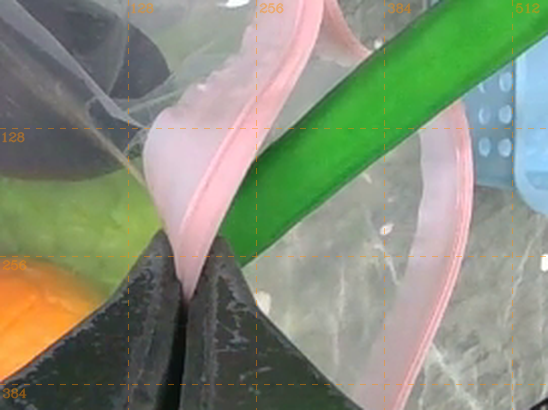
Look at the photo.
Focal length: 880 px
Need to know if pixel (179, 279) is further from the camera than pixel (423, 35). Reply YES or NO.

NO

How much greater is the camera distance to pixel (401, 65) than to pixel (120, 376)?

about 6.3 centimeters

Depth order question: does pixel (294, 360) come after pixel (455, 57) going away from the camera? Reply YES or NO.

NO

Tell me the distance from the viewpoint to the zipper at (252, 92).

about 14.7 centimeters

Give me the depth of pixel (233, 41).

about 16.0 centimeters

